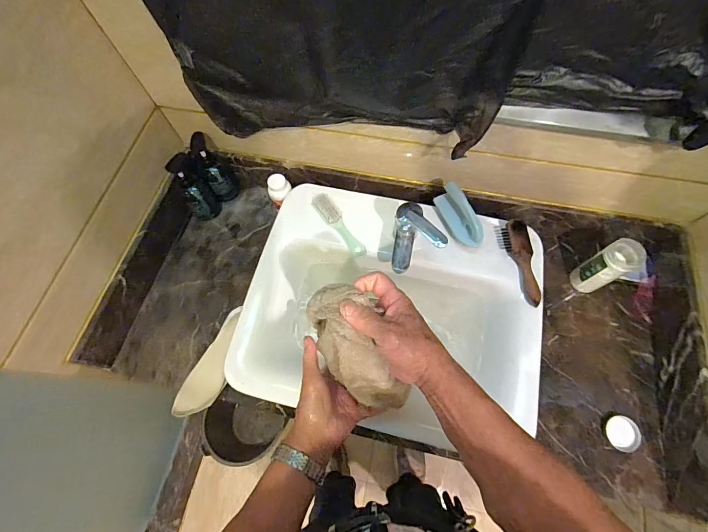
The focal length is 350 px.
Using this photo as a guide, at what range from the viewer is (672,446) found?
60.4 cm

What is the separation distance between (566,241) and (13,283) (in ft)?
3.306

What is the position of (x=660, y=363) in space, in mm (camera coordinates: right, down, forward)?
(589, 187, 666)

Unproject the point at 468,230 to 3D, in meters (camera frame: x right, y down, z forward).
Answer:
(0.217, -0.068, 0.659)

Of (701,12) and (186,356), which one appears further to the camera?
(186,356)

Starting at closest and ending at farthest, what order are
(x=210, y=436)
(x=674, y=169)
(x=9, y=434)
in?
(x=674, y=169) < (x=9, y=434) < (x=210, y=436)

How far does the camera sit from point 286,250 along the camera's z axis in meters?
0.695

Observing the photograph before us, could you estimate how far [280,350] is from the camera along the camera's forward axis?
0.675m

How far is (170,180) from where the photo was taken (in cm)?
79.7

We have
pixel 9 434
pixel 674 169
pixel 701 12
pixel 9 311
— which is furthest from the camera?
pixel 9 434

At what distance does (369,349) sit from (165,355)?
1.766 feet

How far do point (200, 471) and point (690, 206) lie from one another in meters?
1.548

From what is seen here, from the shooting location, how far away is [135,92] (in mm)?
687

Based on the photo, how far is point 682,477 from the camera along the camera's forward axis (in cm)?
58.2

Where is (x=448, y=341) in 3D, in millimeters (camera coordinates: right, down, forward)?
(186, 147, 683)

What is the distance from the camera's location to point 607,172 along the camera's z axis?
626 mm

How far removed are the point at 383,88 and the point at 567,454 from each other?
0.699 meters

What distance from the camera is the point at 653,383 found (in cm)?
65.5

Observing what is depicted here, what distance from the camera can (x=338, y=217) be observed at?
0.707 metres

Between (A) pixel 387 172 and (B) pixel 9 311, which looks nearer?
(B) pixel 9 311

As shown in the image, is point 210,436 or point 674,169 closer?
point 674,169

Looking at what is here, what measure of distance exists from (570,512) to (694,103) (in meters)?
0.480

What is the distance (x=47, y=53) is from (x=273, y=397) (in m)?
0.668
